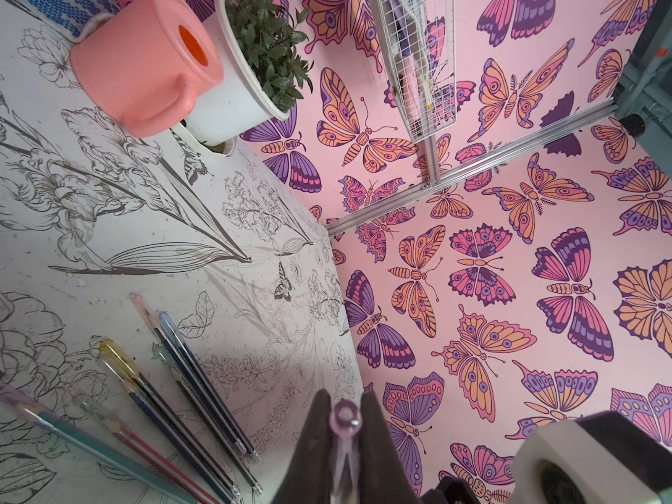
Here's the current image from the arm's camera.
Between the surface at <47, 290> and the surface at <639, 320>, what's closest to the camera?
Answer:
surface at <47, 290>
Does the surface at <467, 393> lie farther from the camera than the surface at <105, 216>? Yes or no?
Answer:
yes
Is the surface at <527, 30> further back in the scene than the surface at <545, 401>? Yes or no?
Answer:
no
What depth does the camera see the surface at <11, 329> at (metres)? Digits only.
Answer:
0.197
How far would I have to move to get from the surface at <545, 401> to the surface at <47, 290> in a straight line (metres)? Digits only.
Answer:
0.892
